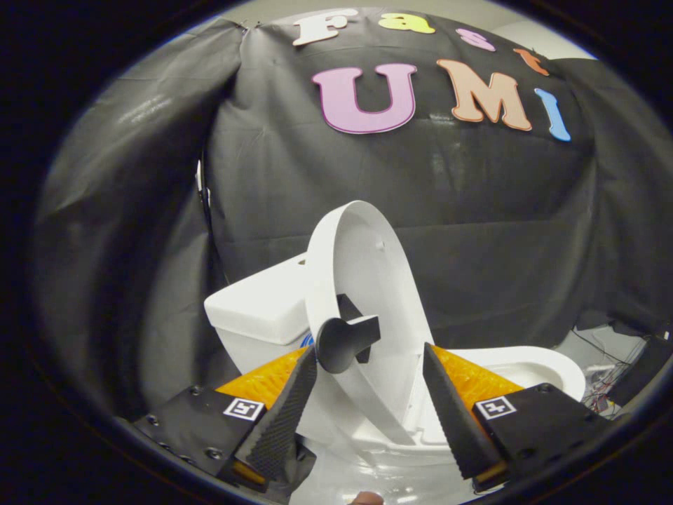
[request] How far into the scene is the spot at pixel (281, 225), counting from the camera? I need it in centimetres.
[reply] 62.3 centimetres
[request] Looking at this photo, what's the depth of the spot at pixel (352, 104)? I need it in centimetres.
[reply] 52.7 centimetres
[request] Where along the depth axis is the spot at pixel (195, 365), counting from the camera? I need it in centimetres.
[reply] 36.4 centimetres
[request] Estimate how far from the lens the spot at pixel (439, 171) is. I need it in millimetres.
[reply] 561 millimetres
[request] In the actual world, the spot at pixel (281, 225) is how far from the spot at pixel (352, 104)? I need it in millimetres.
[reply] 445 millimetres
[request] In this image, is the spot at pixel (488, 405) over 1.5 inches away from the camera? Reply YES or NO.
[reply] YES
